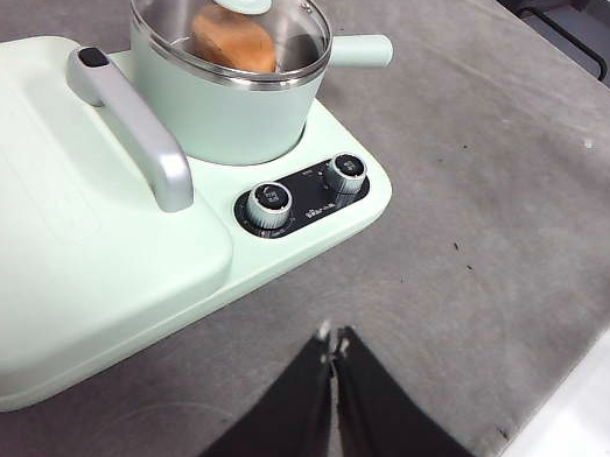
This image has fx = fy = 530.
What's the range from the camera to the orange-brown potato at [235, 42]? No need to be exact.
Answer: 0.41 m
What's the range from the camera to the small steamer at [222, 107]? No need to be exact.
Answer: 0.39 m
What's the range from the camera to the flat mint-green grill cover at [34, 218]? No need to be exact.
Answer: 0.33 m
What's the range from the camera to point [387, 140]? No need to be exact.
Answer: 0.61 m
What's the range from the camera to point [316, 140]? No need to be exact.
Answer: 0.48 m
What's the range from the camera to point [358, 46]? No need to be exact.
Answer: 0.49 m
